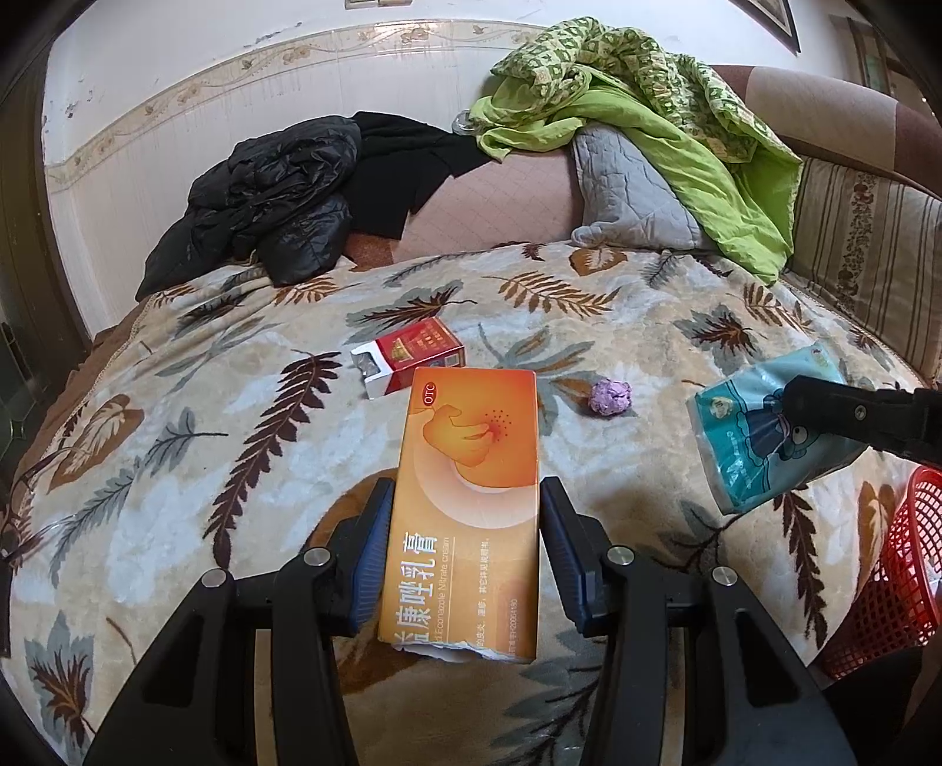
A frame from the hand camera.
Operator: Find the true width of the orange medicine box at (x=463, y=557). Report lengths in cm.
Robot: 4.4 cm
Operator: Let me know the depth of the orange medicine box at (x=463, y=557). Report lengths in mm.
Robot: 97 mm
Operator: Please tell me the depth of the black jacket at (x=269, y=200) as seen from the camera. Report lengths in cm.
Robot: 48.8 cm
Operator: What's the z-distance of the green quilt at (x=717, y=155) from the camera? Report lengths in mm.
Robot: 526 mm
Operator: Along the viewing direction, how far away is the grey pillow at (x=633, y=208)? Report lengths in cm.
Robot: 53.8 cm
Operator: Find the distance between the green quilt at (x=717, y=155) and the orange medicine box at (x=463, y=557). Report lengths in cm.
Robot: 89.9 cm
